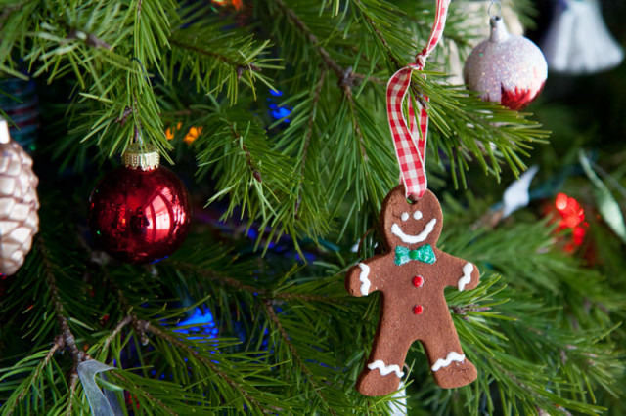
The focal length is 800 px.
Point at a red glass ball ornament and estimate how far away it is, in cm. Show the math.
Position in the image: (140, 210)
Endpoints: (135, 263), (145, 151)
Size in pixels = sqrt((145 - 135)^2 + (263 - 151)^2) = 112 px
Physical size ≈ 5.6 cm
Depth = focal length * physical size / size in pixels = 800 * 5.6 / 112 = 40.0 cm
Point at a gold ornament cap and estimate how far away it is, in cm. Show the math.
Position in the image: (141, 157)
Endpoints: (121, 156), (158, 158)
Size in pixels = sqrt((158 - 121)^2 + (158 - 156)^2) = 37 px
Physical size ≈ 1.8 cm
Depth = focal length * physical size / size in pixels = 800 * 1.8 / 37 = 38.9 cm
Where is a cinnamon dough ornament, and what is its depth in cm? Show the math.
Position in the image: (412, 296)
Endpoints: (396, 388), (402, 185)
Size in pixels = sqrt((402 - 396)^2 + (388 - 185)^2) = 203 px
Physical size ≈ 10.4 cm
Depth = focal length * physical size / size in pixels = 800 * 10.4 / 203 = 41.0 cm
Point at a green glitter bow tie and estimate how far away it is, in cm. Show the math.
Position in the image: (415, 255)
Endpoints: (395, 255), (434, 255)
Size in pixels = 434 - 395 = 39 px
Physical size ≈ 2.0 cm
Depth = focal length * physical size / size in pixels = 800 * 2.0 / 39 = 41.0 cm
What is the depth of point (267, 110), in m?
0.517
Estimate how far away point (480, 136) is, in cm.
41.7
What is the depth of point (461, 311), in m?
0.423
